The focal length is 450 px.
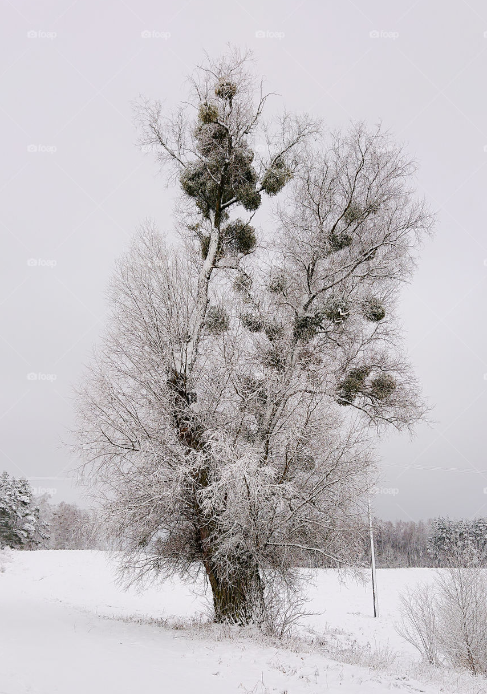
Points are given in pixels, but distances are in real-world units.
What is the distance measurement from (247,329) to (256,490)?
4082 millimetres

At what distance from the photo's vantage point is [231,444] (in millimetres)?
8609

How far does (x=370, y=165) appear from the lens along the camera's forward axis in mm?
11689

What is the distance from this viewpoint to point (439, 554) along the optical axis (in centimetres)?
1429

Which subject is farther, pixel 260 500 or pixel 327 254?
pixel 327 254

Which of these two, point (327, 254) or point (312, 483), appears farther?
point (327, 254)

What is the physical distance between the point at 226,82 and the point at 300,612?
11.9 meters

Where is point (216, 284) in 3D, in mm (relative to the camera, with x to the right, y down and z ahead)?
(-679, -1594, 11476)

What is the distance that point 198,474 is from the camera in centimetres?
931

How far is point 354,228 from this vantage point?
459 inches

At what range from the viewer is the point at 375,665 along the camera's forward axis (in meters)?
7.15

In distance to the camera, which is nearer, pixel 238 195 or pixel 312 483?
pixel 312 483

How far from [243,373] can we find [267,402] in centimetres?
100

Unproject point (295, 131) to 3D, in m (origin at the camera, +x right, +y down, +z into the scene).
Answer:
(1.32, -5.51, 11.42)

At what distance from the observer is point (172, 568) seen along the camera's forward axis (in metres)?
9.96

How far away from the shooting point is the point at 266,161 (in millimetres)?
11331

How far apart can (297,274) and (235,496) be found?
5.98 meters

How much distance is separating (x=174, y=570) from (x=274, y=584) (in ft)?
7.37

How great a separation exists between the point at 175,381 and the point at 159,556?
12.4 feet

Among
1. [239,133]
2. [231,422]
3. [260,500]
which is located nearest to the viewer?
[260,500]

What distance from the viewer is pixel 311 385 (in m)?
9.61

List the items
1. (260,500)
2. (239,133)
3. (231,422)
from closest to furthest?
(260,500) < (231,422) < (239,133)

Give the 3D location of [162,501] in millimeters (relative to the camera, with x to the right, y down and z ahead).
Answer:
(-1585, 3035, 8822)
